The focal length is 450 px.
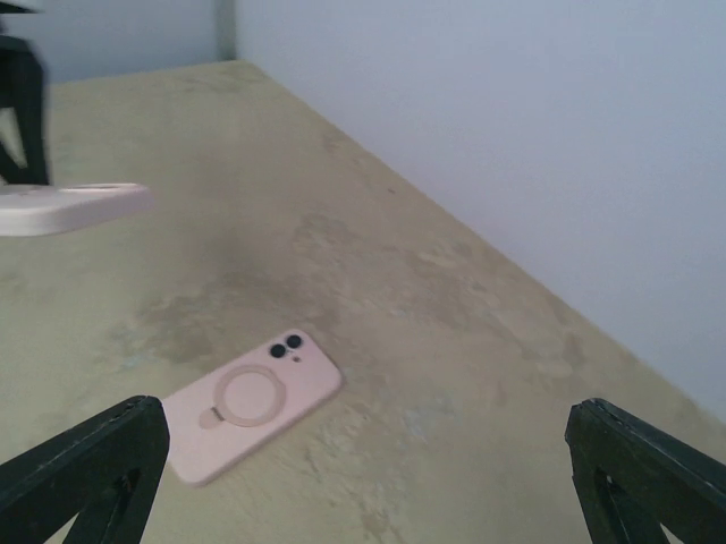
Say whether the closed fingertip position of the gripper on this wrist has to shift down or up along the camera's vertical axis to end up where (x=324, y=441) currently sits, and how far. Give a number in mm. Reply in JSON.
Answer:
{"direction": "down", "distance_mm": 108}

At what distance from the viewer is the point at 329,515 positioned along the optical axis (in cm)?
32.7

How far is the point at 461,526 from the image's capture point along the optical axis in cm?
33.7

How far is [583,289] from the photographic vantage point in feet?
1.69

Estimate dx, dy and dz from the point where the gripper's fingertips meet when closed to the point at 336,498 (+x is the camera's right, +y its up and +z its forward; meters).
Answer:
(-0.021, -0.140, 0.240)

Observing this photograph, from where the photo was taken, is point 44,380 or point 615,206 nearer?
point 44,380

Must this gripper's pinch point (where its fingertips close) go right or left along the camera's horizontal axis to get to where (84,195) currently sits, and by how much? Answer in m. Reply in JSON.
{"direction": "left", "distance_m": 0.132}

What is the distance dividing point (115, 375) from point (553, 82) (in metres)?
0.50

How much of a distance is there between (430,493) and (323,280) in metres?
0.24

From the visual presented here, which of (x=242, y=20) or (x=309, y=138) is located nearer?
(x=309, y=138)

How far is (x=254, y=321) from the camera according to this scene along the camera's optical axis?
0.43 metres

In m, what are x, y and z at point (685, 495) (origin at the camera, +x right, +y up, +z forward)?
(0.045, -0.031, 0.061)

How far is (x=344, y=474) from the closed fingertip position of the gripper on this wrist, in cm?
28.5

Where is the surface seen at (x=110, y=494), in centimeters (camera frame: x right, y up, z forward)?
(-4.7, -4.2, 8.1)

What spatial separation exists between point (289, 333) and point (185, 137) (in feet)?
1.24

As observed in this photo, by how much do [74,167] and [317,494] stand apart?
48.8cm

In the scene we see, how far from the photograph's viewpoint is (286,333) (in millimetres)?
418

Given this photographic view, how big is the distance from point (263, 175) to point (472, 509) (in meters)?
0.47

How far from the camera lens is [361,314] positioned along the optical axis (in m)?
0.47

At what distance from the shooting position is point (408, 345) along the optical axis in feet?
1.47

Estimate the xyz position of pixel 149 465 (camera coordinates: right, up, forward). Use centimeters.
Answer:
(-4.4, -4.0, 9.0)

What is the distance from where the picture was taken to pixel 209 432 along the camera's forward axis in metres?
0.34

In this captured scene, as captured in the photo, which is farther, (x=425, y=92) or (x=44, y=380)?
(x=425, y=92)

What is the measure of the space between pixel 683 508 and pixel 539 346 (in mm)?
445

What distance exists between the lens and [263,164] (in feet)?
2.03

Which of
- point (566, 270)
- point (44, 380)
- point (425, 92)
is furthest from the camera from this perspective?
point (425, 92)

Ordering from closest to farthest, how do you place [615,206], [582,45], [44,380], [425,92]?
[44,380] → [582,45] → [615,206] → [425,92]
